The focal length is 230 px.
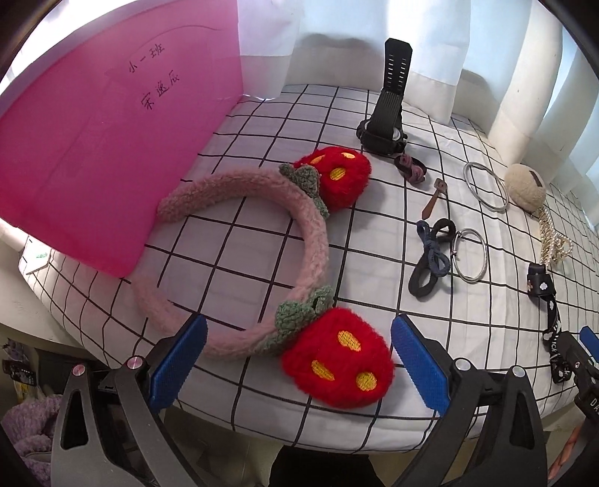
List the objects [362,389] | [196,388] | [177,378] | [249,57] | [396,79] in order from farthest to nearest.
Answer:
[249,57], [396,79], [196,388], [362,389], [177,378]

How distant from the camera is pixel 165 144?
0.518 feet

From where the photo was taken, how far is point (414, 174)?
0.608 ft

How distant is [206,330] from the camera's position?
0.10m

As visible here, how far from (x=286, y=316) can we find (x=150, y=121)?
0.564ft

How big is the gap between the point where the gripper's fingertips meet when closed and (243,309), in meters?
0.05

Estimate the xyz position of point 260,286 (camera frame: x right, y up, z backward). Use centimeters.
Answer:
(-2.8, -2.6, -16.2)

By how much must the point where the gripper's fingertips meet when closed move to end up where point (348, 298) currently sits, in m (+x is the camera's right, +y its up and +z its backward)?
(0.034, 0.002, -0.026)

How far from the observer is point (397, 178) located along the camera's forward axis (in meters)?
0.20

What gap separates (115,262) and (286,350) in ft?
0.50

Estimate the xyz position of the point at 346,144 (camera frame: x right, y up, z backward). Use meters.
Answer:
(0.049, 0.113, -0.222)

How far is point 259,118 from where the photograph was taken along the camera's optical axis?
9.72 inches

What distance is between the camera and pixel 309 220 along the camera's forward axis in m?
0.15

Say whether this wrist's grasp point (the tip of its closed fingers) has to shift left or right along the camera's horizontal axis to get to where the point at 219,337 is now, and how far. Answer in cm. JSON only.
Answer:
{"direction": "left", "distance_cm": 4.9}

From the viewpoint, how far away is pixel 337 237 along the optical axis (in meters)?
0.18

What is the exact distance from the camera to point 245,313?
0.15 metres

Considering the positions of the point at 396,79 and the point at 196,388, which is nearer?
the point at 196,388

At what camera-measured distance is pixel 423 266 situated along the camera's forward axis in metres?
0.16

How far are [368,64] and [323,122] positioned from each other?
0.481ft

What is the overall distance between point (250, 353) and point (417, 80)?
0.35 m

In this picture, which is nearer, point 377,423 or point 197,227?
point 377,423

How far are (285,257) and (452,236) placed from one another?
5.69 inches

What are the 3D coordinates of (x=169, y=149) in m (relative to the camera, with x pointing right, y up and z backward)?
(-0.116, 0.090, -0.167)

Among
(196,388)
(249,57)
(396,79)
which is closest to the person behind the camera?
(196,388)

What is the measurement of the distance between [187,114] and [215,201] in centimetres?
9.3

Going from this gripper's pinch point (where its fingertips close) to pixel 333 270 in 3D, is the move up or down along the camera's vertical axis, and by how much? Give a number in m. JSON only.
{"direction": "up", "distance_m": 0.020}

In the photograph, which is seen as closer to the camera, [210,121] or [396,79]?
[396,79]
